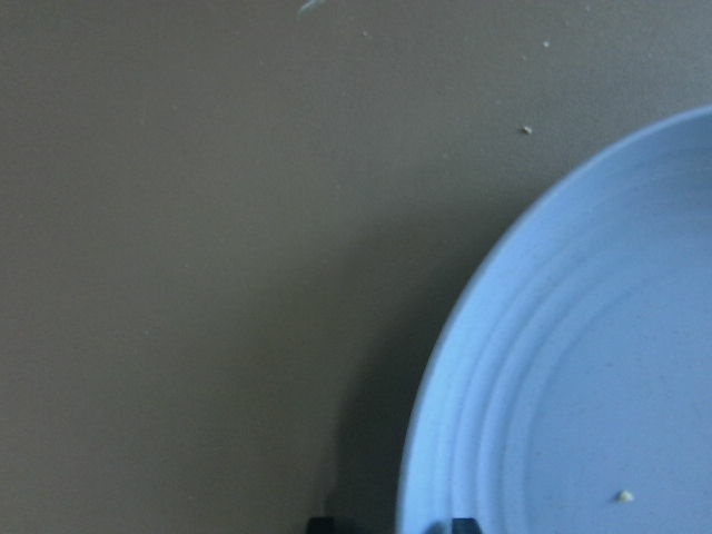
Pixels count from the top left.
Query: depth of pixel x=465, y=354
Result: approx. 0.156 m
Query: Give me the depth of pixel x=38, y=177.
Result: approx. 0.146 m
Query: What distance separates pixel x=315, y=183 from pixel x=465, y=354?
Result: approx. 0.069 m
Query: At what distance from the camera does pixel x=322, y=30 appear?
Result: approx. 0.155 m
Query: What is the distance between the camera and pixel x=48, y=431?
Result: approx. 0.145 m
